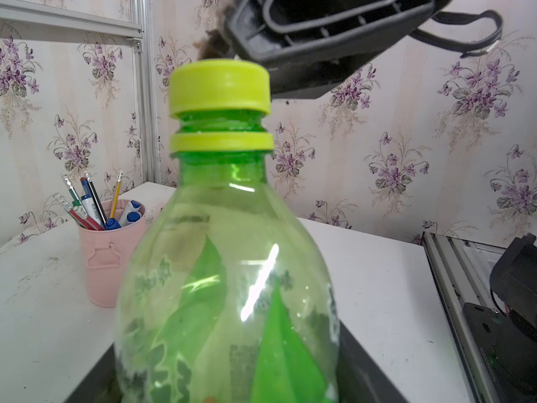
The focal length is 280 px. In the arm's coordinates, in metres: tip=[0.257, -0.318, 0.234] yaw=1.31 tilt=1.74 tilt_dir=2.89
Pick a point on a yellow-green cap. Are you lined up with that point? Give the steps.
Yellow-green cap: pixel (220, 86)
Going straight down, the gripper lands at: (236, 330)
Gap right in the picture ≈ -0.007 m
Gap up in the picture ≈ -0.001 m
Picture right, in the arm's axes = (cos(yaw), sin(yaw)) = (cos(1.31), sin(1.31)) = (0.258, 0.966)
Picture up, in the arm's axes = (-sin(yaw), cos(yaw)) = (-0.966, 0.258)
Move = gap right × picture right + gap up × picture up = -0.007 × (0.258, 0.966) + (-0.001) × (-0.966, 0.258) = (-0.001, -0.007) m
Goal = tip + move = (0.257, -0.318) + (-0.001, -0.007) = (0.256, -0.325) m
Length of the move = √((-0.001)² + (-0.007)²) = 0.007 m
Lined up (within 0.02 m)? 0.007 < 0.02, so yes
